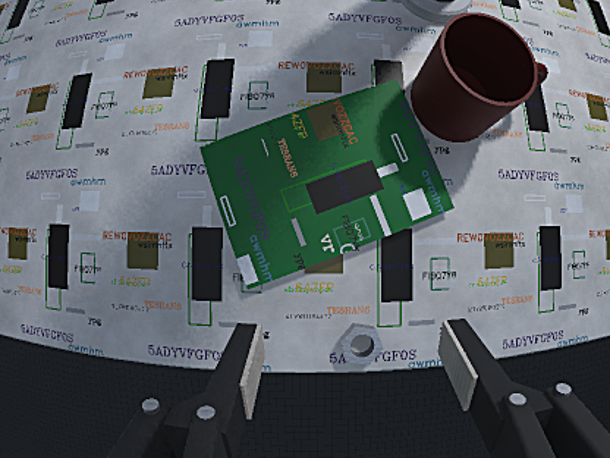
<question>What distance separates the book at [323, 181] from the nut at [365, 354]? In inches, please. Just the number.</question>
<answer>6.1</answer>
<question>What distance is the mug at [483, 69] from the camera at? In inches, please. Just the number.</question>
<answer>12.2</answer>
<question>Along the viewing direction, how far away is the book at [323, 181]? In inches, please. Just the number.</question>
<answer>12.3</answer>
